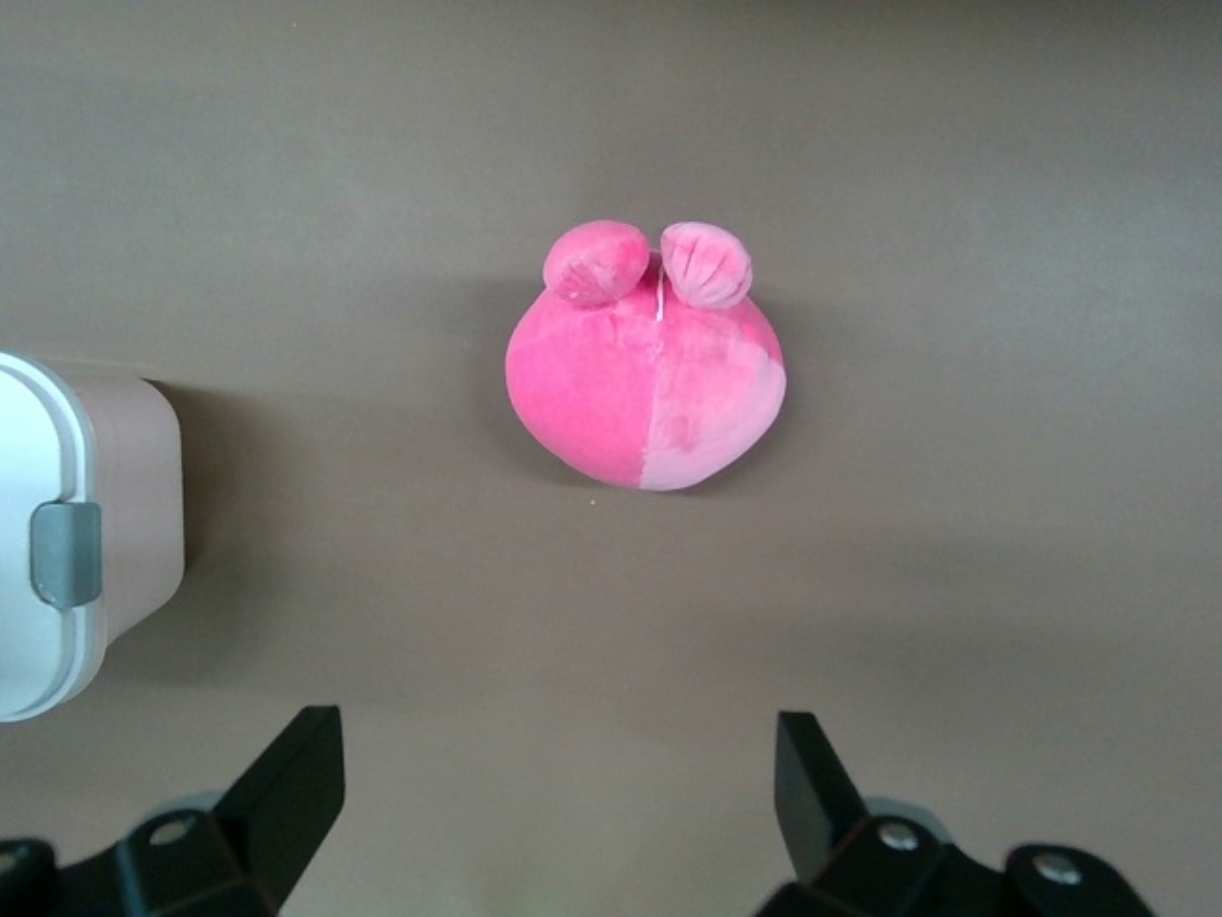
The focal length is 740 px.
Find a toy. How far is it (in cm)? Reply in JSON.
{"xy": [642, 363], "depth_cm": 43.5}
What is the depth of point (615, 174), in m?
0.549
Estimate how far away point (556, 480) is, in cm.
58.9
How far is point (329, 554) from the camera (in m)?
0.606
